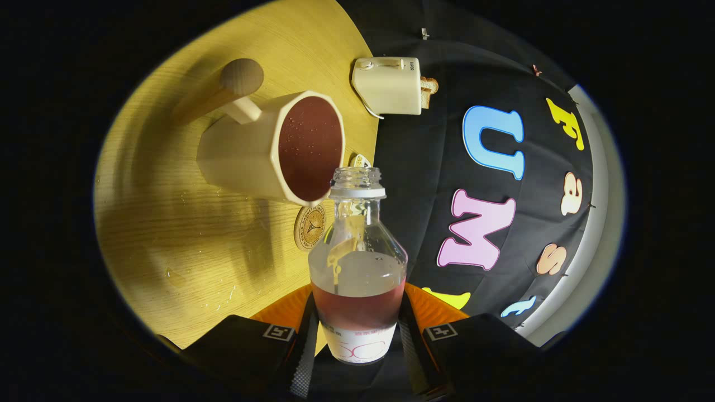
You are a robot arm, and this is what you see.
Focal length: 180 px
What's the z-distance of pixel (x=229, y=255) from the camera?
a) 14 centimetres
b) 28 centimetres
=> a
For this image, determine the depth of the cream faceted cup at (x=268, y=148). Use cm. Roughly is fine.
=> 6 centimetres.
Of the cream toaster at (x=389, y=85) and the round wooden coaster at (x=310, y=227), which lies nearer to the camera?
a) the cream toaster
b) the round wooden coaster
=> b
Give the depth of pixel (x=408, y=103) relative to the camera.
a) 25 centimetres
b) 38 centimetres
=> b
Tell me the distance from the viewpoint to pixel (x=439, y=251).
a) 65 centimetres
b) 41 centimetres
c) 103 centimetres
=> a
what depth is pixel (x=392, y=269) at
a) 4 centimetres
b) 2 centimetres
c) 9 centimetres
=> c
